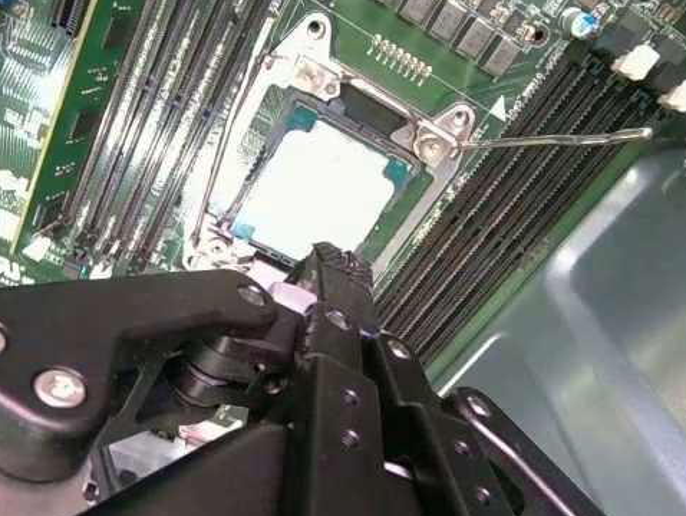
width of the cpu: 4 cm
